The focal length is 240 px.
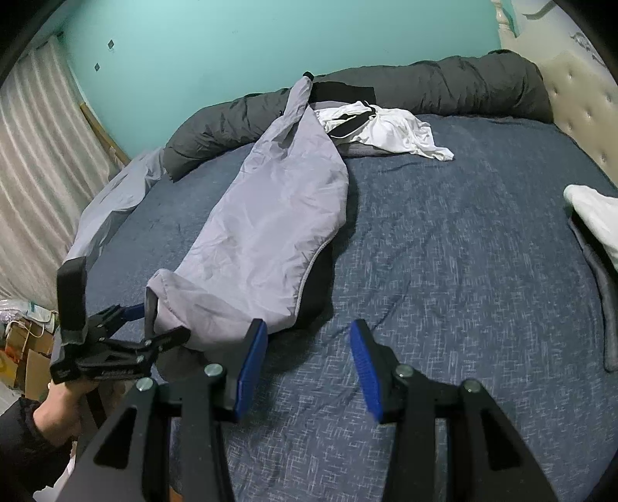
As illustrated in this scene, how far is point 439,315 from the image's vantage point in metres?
0.265

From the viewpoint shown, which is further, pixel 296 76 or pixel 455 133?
pixel 296 76

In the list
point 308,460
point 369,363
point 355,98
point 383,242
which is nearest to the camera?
point 369,363

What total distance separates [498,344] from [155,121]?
185.6 cm

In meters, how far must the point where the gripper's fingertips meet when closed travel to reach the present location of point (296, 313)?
0.157

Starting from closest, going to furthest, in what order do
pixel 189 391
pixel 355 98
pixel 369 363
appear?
pixel 189 391 < pixel 369 363 < pixel 355 98

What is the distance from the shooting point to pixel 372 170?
49.5 centimetres

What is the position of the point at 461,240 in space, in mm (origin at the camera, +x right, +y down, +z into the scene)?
(236, -40, 312)

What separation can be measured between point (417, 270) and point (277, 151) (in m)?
0.426

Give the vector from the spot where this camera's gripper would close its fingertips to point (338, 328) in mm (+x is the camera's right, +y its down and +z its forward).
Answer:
(38, 46, 175)

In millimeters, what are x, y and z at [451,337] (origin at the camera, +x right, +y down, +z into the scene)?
(173, 87, 242)

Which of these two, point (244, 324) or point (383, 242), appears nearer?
point (244, 324)

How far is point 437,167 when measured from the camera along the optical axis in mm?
433

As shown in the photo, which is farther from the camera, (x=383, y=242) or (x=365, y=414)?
(x=383, y=242)

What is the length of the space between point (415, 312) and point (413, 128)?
1.614ft

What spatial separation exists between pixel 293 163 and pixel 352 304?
351 mm

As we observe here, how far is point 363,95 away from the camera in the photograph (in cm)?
60.6

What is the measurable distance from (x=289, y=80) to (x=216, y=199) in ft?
2.406

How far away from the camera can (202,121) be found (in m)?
0.827

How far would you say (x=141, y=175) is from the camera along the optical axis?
1.039 meters

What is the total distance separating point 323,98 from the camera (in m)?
0.630

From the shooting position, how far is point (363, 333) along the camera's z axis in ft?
0.352

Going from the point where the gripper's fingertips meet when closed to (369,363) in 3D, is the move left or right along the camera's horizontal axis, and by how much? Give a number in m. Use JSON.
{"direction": "right", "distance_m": 0.023}

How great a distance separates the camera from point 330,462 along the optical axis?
0.638ft

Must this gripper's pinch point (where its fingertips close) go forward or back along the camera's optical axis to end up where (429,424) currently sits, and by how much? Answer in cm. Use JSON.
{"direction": "back", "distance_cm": 7.8}

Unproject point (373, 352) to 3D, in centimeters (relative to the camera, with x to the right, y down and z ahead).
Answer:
(2.7, 3.7, 9.3)

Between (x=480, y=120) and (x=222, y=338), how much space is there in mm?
860
